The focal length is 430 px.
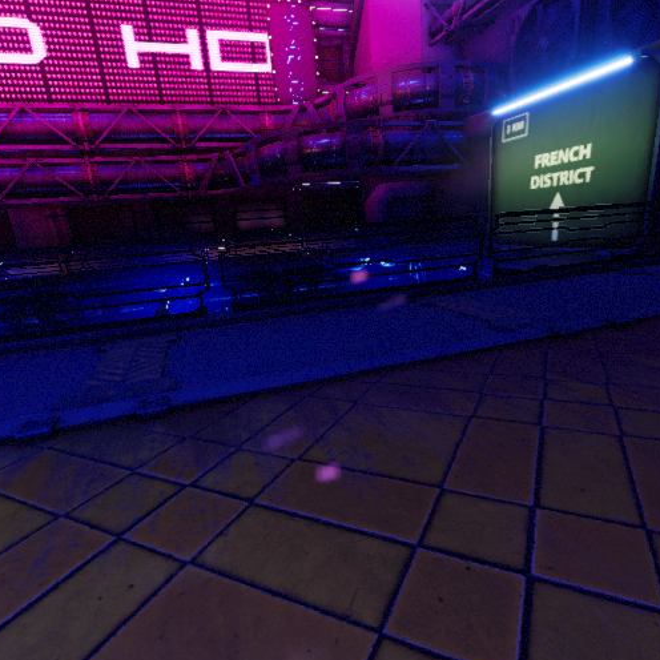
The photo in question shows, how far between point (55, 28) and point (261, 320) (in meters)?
26.8

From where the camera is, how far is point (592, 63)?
719 inches

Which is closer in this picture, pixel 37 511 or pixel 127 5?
pixel 37 511

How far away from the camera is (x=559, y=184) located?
16.1m

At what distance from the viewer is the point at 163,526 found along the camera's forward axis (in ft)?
6.71

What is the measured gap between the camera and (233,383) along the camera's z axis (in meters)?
3.84

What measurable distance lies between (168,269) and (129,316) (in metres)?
3.07

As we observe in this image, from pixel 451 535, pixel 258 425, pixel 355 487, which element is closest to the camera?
pixel 451 535

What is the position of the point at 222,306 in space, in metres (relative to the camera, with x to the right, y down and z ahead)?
(-5.07, -1.02, 20.61)

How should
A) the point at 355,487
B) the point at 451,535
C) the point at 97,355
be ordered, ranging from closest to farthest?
the point at 451,535 → the point at 355,487 → the point at 97,355

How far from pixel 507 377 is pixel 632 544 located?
1974 mm

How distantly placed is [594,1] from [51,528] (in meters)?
24.1

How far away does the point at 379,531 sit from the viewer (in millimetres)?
1865

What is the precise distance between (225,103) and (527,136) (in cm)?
1846

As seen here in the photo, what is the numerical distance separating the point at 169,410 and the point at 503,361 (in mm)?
2987

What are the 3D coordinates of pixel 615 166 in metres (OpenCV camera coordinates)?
(9.30, -5.25, 13.94)

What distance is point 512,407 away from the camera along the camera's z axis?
2.97 meters

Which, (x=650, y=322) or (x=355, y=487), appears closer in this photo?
(x=355, y=487)

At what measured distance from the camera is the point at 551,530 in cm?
177

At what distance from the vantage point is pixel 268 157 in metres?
21.8

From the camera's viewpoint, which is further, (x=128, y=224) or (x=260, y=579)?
(x=128, y=224)

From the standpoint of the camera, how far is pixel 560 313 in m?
6.02

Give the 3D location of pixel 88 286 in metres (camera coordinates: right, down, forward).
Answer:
(-9.35, -1.60, 17.09)
